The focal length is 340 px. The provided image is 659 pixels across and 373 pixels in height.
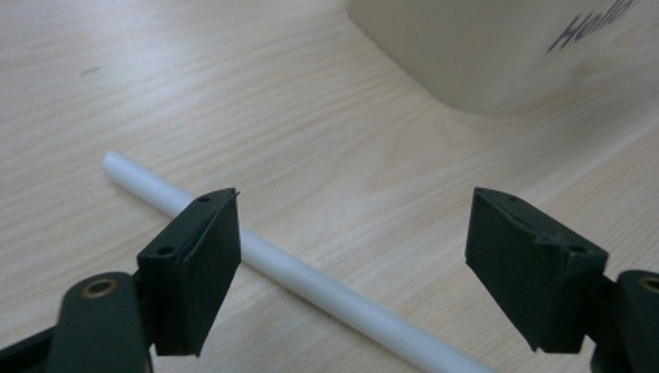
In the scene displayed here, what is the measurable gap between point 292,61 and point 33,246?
16.6 centimetres

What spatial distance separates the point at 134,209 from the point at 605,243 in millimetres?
226

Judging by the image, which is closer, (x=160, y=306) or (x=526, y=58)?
(x=160, y=306)

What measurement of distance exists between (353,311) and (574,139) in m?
0.171

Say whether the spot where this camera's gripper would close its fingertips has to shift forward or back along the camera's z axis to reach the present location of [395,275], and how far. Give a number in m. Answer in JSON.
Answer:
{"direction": "forward", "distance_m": 0.034}

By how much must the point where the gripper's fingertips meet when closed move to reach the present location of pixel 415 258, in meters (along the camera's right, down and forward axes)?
(0.029, 0.026, 0.039)

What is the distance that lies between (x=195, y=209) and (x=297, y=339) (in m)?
0.074

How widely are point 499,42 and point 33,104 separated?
24.7 centimetres

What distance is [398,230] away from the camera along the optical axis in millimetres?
158

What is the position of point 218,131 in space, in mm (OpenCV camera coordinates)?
(-59, -29, 181)

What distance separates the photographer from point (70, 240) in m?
0.144

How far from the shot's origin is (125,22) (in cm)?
22.6

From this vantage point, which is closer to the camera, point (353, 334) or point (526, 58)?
point (353, 334)

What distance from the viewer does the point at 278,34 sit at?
0.758ft

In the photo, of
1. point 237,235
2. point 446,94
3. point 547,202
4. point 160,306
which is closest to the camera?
point 160,306

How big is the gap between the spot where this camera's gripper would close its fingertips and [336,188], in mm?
56

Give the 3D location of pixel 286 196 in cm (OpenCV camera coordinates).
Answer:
(-2.0, 0.5, 16.3)

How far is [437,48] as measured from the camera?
190 millimetres

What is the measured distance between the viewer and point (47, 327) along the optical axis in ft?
0.412

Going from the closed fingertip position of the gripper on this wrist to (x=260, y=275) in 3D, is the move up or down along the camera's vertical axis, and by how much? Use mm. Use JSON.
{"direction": "down", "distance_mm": 31}

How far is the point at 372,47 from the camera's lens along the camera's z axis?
231 millimetres

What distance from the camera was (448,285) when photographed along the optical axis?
0.479 feet

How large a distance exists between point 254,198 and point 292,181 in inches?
0.82

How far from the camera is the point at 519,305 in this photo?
77 millimetres

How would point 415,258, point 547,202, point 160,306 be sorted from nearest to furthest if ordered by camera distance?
point 160,306, point 415,258, point 547,202

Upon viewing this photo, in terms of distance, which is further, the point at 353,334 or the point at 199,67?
the point at 199,67

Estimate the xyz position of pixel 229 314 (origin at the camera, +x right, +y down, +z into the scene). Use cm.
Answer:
(-3.9, 5.1, 13.3)
